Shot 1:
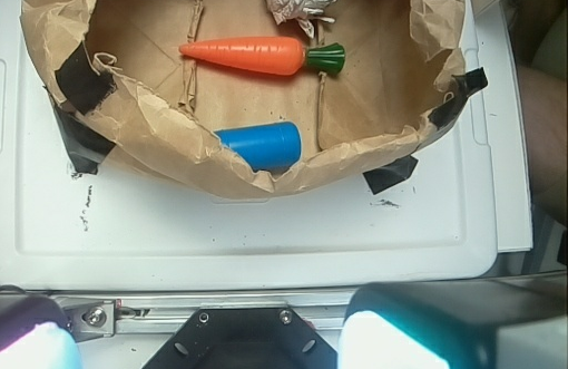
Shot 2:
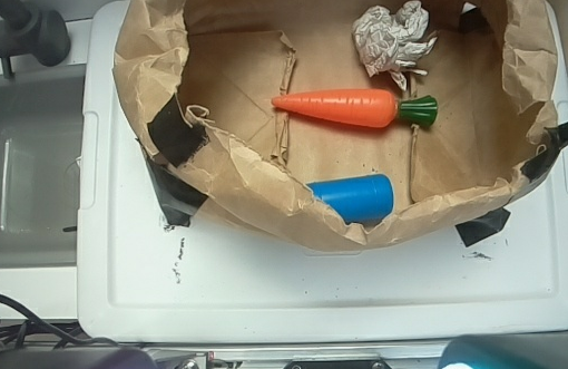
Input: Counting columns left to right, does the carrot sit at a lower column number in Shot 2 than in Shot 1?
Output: no
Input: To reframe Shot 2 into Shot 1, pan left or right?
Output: right
